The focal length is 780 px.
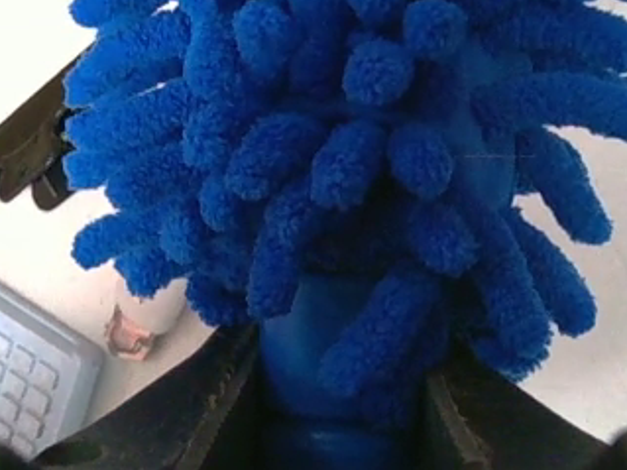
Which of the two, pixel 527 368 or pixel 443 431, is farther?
pixel 527 368

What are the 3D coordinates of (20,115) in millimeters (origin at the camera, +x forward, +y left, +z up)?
(312, 117, 48)

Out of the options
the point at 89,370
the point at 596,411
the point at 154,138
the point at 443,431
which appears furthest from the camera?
the point at 89,370

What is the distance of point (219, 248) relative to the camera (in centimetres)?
11.0

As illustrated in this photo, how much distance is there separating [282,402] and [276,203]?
2.9 centimetres

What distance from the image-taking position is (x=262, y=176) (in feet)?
0.318

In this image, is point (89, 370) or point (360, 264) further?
point (89, 370)

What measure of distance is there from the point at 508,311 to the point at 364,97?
0.035 m

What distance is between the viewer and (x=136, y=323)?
0.940 ft

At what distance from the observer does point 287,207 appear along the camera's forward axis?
0.098m

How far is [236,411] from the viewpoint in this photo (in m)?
0.095

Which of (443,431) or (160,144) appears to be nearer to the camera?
(443,431)

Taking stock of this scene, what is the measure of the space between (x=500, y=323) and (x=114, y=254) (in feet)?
0.187

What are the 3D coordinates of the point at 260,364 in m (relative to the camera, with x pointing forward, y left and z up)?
(0.112, 0.008, -0.019)

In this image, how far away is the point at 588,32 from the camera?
3.95 inches

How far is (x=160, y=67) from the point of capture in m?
0.113

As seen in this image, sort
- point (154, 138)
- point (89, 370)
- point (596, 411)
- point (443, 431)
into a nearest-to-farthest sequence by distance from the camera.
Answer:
1. point (443, 431)
2. point (154, 138)
3. point (596, 411)
4. point (89, 370)

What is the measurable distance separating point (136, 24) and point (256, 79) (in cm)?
2.6

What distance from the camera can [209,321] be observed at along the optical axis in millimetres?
119

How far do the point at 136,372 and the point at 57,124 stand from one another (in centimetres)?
9.8

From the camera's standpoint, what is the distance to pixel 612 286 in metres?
0.219

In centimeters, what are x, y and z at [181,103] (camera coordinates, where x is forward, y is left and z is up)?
(10.6, 1.8, 1.8)

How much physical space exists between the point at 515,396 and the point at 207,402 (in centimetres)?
3.8
